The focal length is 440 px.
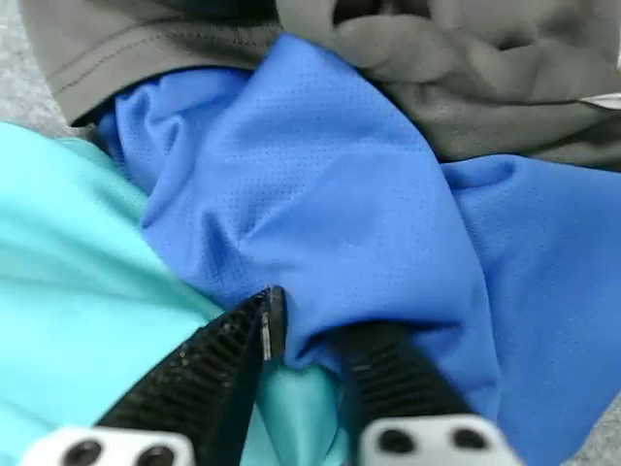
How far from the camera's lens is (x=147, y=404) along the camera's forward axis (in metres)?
0.09

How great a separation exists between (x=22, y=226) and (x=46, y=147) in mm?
28

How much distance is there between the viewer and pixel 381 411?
0.08m

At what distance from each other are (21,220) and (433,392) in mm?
141

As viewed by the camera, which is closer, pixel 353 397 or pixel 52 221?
pixel 353 397

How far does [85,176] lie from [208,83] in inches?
2.06

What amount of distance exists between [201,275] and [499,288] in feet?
0.31

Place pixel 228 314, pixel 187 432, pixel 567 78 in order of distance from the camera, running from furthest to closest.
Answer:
pixel 567 78 → pixel 228 314 → pixel 187 432

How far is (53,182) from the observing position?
0.15m

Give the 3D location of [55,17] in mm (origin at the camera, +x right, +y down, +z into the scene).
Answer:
(-87, -76, 159)

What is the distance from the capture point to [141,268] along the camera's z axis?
14.8 centimetres

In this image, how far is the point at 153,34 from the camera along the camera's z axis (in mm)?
154

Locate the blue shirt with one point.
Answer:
[388,222]

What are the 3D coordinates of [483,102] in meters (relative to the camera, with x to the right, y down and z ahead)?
(0.059, -0.040, 0.142)

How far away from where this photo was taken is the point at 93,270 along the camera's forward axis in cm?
14.7

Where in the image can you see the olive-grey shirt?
(466, 86)

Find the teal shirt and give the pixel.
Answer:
[68, 290]

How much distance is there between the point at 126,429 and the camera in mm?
78

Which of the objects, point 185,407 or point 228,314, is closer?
point 185,407

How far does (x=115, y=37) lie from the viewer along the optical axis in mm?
156
